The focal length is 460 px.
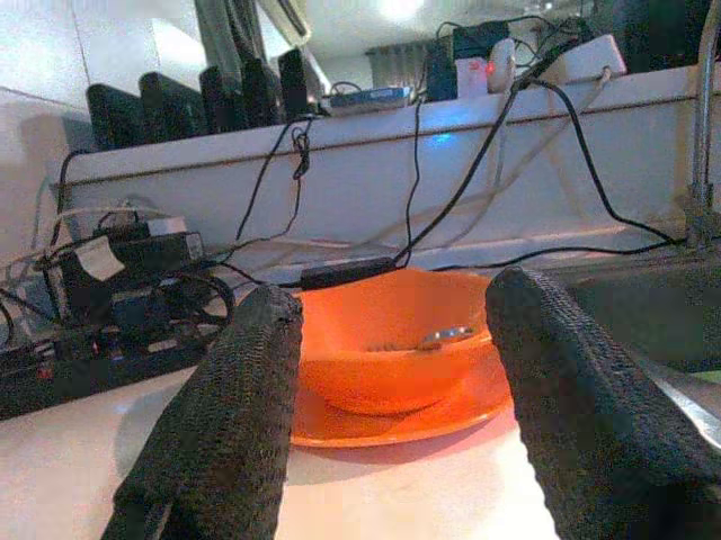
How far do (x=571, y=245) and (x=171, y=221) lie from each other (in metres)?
0.546

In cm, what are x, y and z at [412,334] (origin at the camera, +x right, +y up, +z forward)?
(4.0, -4.9, 37.1)

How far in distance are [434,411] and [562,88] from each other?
49.5cm

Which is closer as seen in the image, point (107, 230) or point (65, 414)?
point (65, 414)

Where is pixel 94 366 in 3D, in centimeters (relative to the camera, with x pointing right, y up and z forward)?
(-22.8, -7.8, 38.5)

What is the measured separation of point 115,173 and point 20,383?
1.277 feet

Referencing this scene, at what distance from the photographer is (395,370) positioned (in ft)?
0.721

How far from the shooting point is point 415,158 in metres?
0.620

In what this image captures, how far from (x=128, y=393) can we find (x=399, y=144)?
1.442 ft

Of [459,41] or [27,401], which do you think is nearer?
[27,401]

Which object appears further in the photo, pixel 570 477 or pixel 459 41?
pixel 459 41

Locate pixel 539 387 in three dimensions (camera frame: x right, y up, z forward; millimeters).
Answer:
(31, -20, 79)

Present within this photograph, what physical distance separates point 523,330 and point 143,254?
0.578 meters

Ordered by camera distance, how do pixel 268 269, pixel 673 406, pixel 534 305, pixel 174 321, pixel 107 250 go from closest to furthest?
1. pixel 673 406
2. pixel 534 305
3. pixel 174 321
4. pixel 107 250
5. pixel 268 269

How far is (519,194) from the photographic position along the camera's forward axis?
630mm

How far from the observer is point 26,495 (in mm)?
258

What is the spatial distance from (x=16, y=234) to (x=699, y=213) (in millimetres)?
874

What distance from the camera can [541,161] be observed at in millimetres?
618

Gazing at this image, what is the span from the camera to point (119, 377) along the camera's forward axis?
39.5 cm

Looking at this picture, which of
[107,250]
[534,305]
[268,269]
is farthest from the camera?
[268,269]

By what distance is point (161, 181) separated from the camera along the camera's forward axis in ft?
2.187

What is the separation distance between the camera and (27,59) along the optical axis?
64.9 centimetres

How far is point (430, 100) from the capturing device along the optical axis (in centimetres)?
65.7
